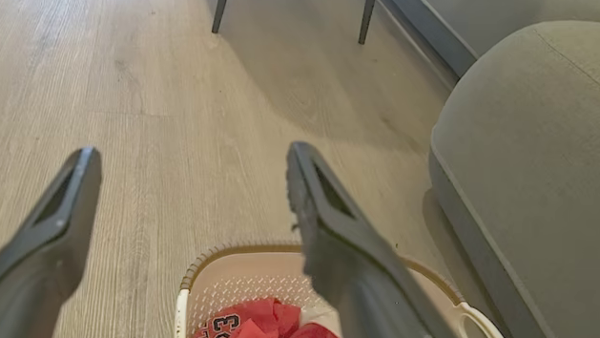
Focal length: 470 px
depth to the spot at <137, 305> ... 58.1 cm
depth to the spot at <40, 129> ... 72.1 cm
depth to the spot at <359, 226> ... 8.5 cm
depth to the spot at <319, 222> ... 8.6 cm
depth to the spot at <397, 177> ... 89.0 cm
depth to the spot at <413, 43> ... 128.7 cm
